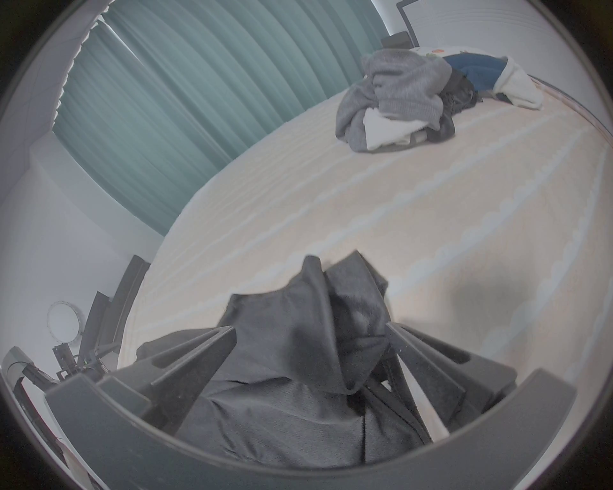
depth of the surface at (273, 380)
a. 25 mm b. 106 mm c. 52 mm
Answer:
b
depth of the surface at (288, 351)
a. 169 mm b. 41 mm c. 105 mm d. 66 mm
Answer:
c
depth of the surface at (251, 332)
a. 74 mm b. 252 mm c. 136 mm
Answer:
c
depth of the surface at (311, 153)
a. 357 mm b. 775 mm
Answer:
a
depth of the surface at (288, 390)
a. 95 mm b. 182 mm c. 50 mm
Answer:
a
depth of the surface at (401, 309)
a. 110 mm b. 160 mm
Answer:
a
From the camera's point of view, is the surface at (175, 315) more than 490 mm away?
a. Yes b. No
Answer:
b
